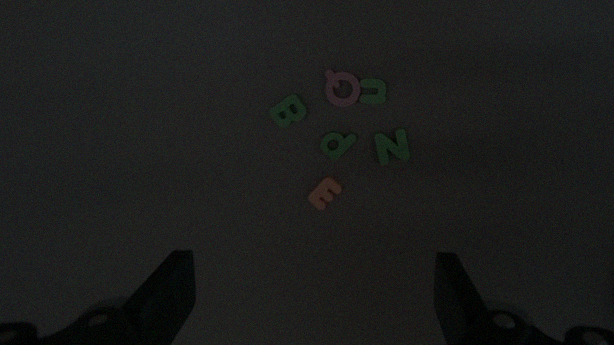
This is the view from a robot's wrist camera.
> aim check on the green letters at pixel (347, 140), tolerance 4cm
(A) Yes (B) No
A
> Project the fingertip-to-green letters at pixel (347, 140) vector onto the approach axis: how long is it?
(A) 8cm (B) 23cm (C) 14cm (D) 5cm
B
